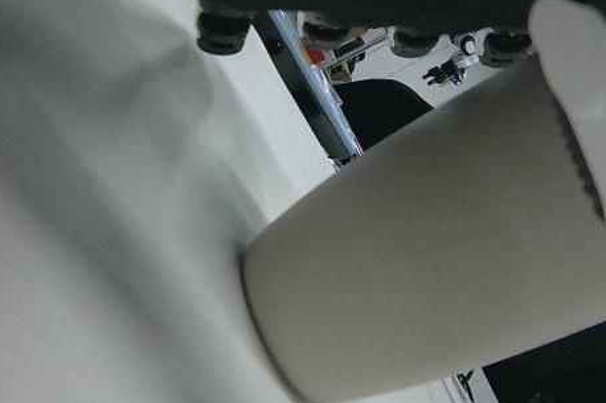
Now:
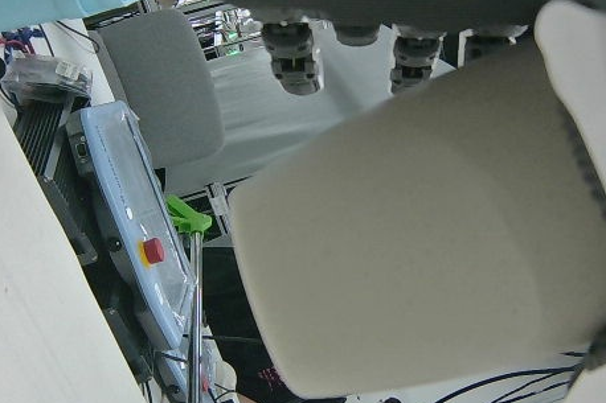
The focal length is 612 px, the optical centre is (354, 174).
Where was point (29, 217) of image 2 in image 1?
out of view
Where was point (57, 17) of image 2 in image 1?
out of view
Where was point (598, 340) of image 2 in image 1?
on the gripper
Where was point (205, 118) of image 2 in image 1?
out of view
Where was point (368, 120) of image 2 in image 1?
moved
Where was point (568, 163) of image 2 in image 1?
moved
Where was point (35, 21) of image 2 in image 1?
out of view
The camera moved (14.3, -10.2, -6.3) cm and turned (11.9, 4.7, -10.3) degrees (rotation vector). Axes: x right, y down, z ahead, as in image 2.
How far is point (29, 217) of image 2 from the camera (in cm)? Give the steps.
Match in image 1: out of view, so can't triangulate
Depth by eye ≈ 48.4 cm
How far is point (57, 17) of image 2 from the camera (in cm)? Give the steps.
Match in image 1: out of view, so can't triangulate
Depth by eye ≈ 48.4 cm
